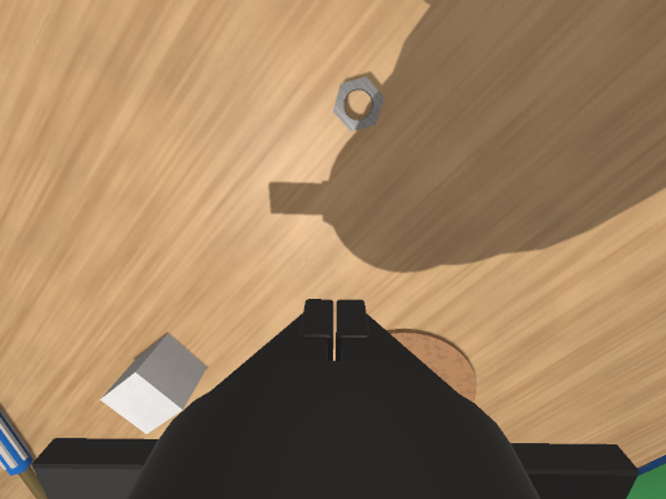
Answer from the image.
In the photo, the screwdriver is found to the left of the gripper.
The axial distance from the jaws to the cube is 4.5 cm.
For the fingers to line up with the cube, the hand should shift 9.7 cm left.
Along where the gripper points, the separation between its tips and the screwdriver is 7.6 cm.
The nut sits 9.5 cm from the gripper's fingertips.
